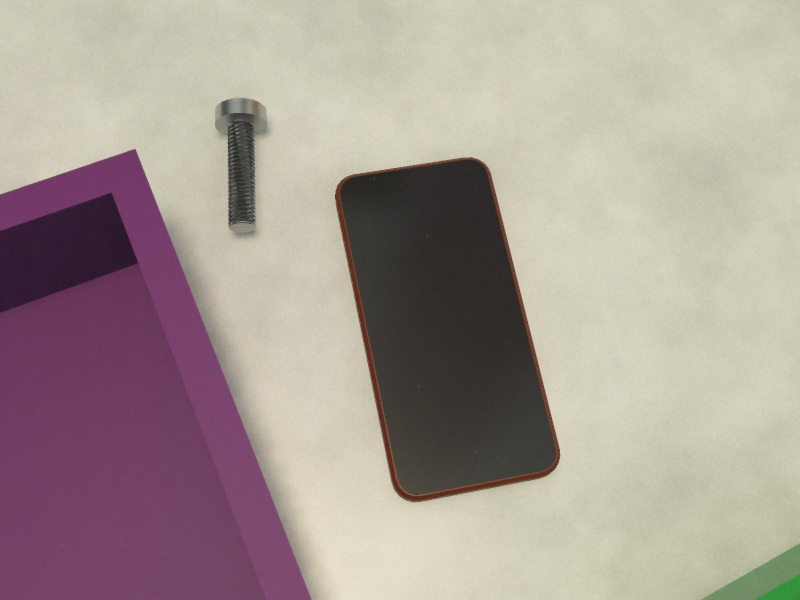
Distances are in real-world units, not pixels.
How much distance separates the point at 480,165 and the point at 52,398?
0.21 m

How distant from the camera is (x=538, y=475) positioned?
0.45m

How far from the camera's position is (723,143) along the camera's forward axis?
51.3 cm

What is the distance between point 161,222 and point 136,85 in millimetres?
127

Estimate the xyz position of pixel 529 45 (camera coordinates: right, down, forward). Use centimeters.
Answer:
(6.1, -12.1, 52.2)

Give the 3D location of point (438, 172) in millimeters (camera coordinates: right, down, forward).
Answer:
(17, -57, 488)

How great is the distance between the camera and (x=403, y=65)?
1.684ft

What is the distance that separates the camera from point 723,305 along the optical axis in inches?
19.14

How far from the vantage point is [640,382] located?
0.47m

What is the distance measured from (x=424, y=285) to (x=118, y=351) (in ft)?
0.43

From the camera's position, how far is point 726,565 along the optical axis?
44.9cm

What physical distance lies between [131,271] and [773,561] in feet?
0.95

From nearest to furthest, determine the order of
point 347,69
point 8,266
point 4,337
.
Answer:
point 8,266 → point 4,337 → point 347,69

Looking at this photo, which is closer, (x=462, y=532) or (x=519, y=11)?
(x=462, y=532)

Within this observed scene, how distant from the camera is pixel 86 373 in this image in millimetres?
452

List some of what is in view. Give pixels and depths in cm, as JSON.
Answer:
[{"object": "bolt", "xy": [241, 156], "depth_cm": 47.4}]

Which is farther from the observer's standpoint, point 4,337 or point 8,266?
point 4,337

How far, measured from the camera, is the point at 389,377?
45.6cm
